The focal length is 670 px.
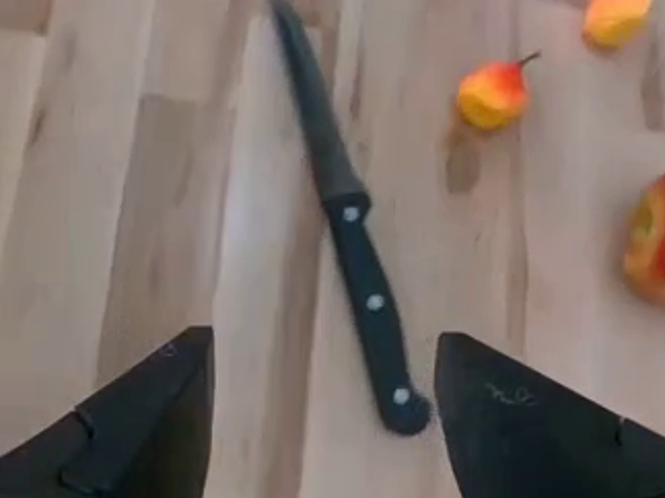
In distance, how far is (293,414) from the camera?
0.898 ft

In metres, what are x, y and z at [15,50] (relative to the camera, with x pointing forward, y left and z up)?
(0.280, 0.139, 0.087)

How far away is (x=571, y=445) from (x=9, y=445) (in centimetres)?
23.2

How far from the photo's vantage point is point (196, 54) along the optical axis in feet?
0.991

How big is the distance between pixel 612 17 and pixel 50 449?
0.351m

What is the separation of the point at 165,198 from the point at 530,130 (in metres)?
0.181

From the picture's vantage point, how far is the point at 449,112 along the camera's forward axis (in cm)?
33.0

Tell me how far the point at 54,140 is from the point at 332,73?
0.430ft

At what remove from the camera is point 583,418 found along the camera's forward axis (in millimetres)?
77

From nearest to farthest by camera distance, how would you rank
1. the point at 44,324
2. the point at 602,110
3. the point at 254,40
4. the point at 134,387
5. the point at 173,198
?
the point at 134,387 < the point at 44,324 < the point at 173,198 < the point at 254,40 < the point at 602,110

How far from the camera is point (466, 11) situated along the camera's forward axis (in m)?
0.348

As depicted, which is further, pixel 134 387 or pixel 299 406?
pixel 299 406

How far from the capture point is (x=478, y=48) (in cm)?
34.3

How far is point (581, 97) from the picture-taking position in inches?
13.89

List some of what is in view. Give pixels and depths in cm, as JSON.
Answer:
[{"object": "knife", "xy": [344, 239], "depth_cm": 28.8}]

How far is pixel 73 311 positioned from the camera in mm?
260

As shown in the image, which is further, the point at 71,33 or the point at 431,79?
the point at 431,79

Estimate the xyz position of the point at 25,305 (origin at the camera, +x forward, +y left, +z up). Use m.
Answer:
(0.255, 0.123, -0.023)
